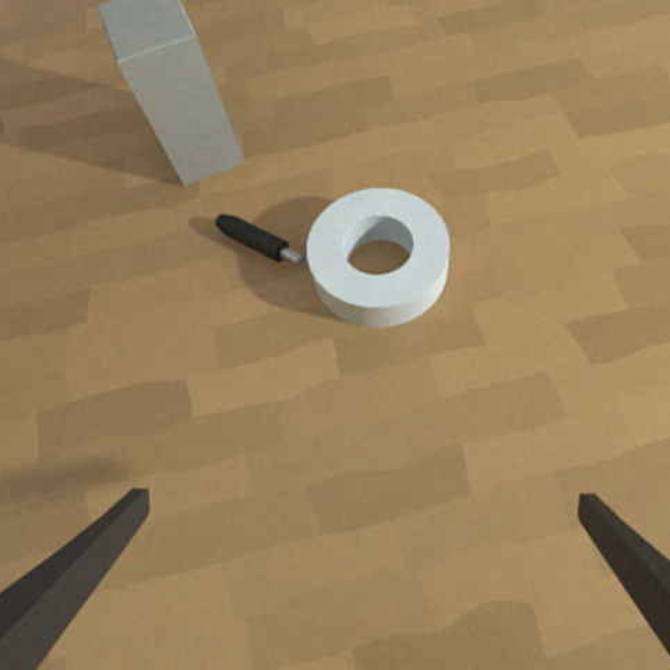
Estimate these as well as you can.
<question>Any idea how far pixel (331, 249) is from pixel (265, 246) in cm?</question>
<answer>Approx. 3.5 centimeters.</answer>
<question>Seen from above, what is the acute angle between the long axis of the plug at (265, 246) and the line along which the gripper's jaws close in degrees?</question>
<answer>Approx. 31 degrees.</answer>
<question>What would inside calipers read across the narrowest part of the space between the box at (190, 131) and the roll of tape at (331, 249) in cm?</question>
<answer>Approx. 6.7 centimeters.</answer>
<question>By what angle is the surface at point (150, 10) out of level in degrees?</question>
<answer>Approx. 0 degrees.</answer>
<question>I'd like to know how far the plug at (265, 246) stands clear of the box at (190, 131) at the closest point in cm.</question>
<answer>Approx. 3.2 centimeters.</answer>
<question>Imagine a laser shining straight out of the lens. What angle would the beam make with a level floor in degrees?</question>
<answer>Approx. 63 degrees.</answer>
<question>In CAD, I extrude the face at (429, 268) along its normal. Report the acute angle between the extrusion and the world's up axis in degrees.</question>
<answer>Approx. 0 degrees.</answer>
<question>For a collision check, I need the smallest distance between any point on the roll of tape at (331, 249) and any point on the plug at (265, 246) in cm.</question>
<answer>Approx. 0.4 centimeters.</answer>
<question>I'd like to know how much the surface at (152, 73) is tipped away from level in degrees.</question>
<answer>Approx. 90 degrees.</answer>
